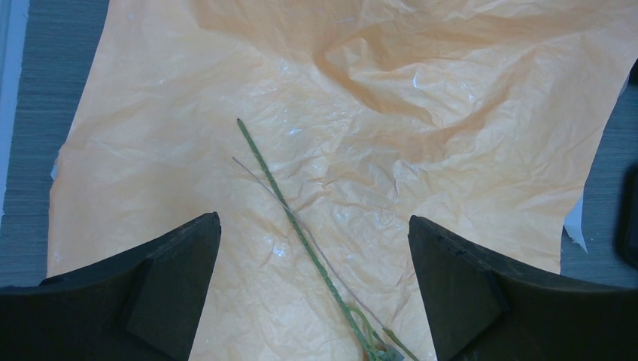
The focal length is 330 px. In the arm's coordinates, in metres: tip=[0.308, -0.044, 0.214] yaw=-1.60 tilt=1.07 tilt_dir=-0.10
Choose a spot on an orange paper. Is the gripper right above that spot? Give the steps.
Orange paper: pixel (421, 107)
Going straight down, the gripper lands at: (289, 234)
Error right in the image ≈ 0.135 m
Error up in the image ≈ 0.133 m
Image right, in the arm's axes = (cos(yaw), sin(yaw)) = (cos(-1.60), sin(-1.60)) = (-0.029, -1.000)
Image up, in the arm's axes = (-sin(yaw), cos(yaw)) = (1.000, -0.029)
Move = error right × image right + error up × image up = 0.135 × (-0.029, -1.000) + 0.133 × (1.000, -0.029) = (0.129, -0.139) m
New position = tip + move = (0.308, -0.044) + (0.129, -0.139) = (0.437, -0.183) m
Distance to move = √(0.129² + (-0.139)²) = 0.190 m
Lined up (within 0.02 m)? 0.190 ≥ 0.02, so no
